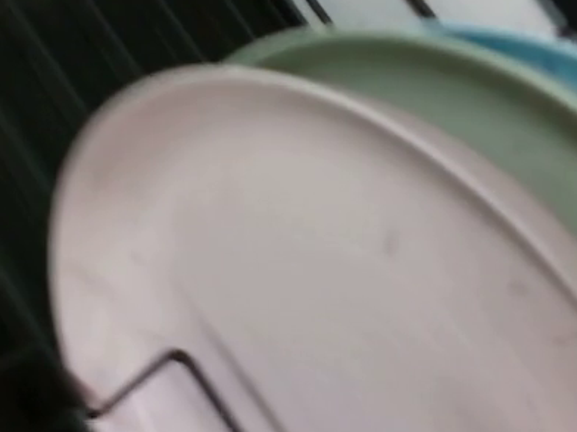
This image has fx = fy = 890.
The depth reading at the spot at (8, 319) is 0.301 m.
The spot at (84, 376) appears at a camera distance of 0.268 m.
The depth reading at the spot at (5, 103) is 0.344 m.
